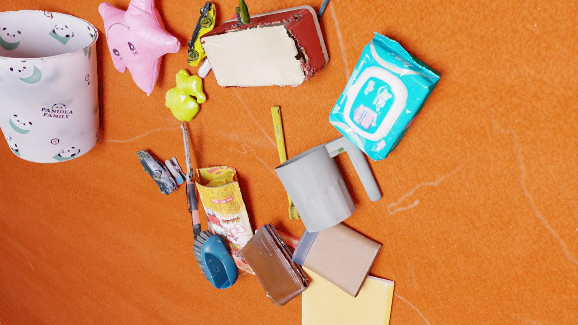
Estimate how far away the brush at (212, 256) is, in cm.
76.1
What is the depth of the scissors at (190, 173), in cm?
77.4
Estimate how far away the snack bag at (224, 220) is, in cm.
77.1
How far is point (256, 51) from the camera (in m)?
0.520
